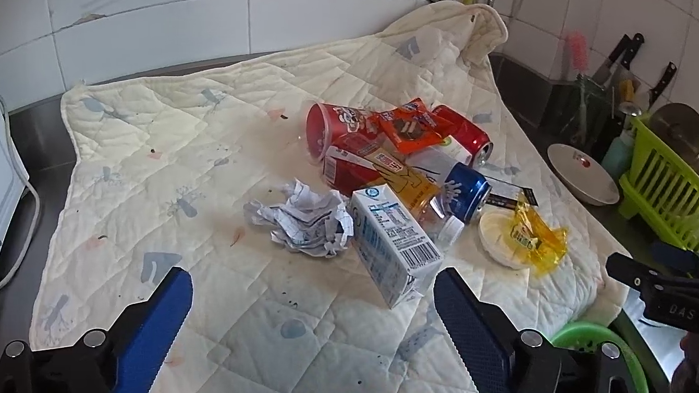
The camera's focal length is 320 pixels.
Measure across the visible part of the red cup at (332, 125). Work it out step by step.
True span: about 9.6 cm
Edges: (306, 137), (367, 111)
Apparent span = sqrt((367 - 306)^2 + (137 - 111)^2) = 66 px
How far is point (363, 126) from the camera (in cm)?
44.6
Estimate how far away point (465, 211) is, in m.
0.348
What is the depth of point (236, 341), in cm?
25.5
